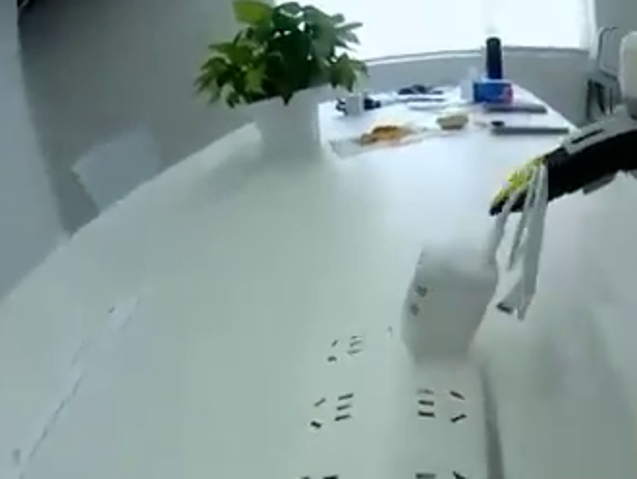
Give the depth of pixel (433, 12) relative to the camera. Measured from the camera, pixel (433, 12) is 1.904 meters away.
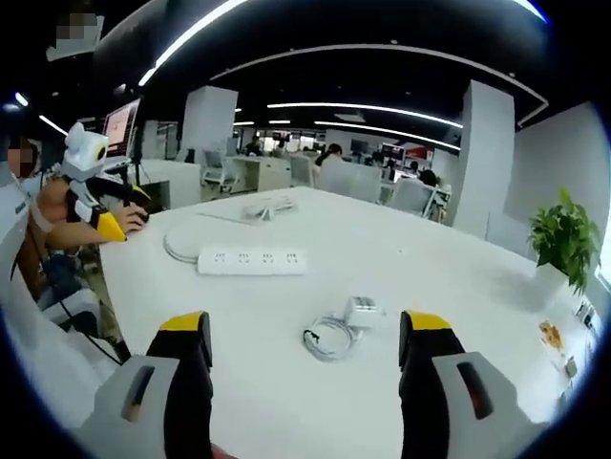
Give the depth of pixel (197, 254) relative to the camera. Measured from the camera, pixel (197, 254) is 0.384 meters away.
